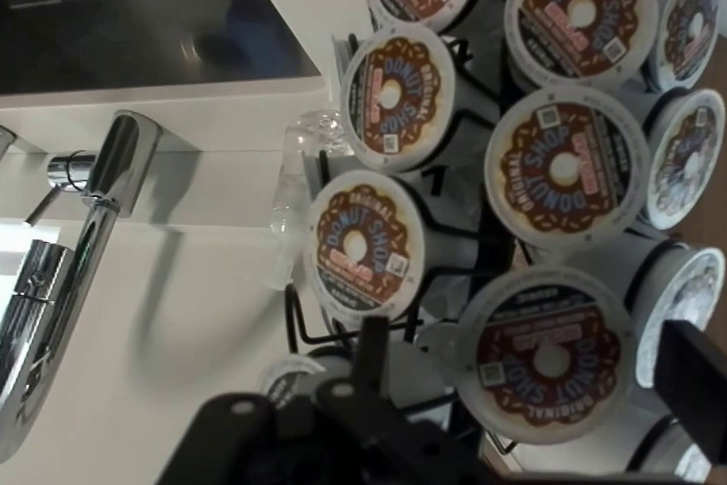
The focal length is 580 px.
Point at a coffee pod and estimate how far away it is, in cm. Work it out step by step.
Location: (565, 167)
Endpoints: (556, 250), (575, 87)
Size in the image = sqrt((575 - 556)**2 + (250 - 87)**2) = 164 px
True size ~ 5.0 cm
Depth = focal length * true size / size in the image = 580 * 5.0 / 164 = 17.7 cm
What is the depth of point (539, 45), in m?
0.20
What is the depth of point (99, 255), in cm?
63.8
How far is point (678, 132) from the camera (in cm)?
20.0
